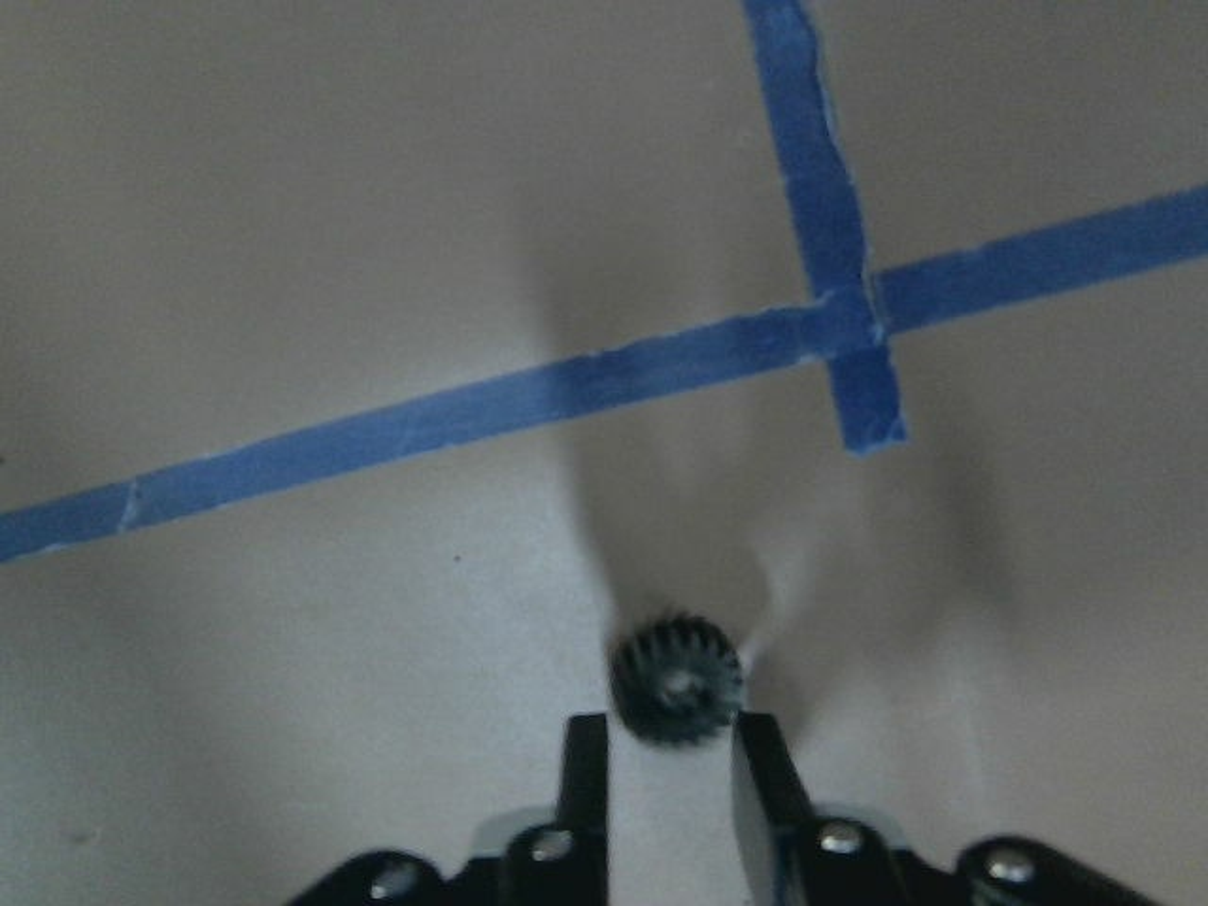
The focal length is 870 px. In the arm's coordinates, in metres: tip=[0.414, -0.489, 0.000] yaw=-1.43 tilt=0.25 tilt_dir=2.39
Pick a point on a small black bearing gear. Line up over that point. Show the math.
Small black bearing gear: pixel (674, 684)
Where the gripper would land: (676, 765)
Offset right in the picture: about 0.001 m
Offset up in the picture: about 0.019 m
Picture right, in the arm's axes = (cos(yaw), sin(yaw)) = (cos(-1.43), sin(-1.43)) = (0.140, -0.990)
Picture up, in the arm's axes = (-sin(yaw), cos(yaw)) = (0.990, 0.140)
Move = offset right * picture right + offset up * picture up = 0.001 * (0.140, -0.990) + 0.019 * (0.990, 0.140) = (0.019, 0.002) m
Goal = tip + move = (0.414, -0.489) + (0.019, 0.002) = (0.433, -0.487) m
Length of the move = sqrt(0.019^2 + 0.002^2) = 0.019 m
Lined up to begin with (within 0.02 m)? 0.019 < 0.02, so yes
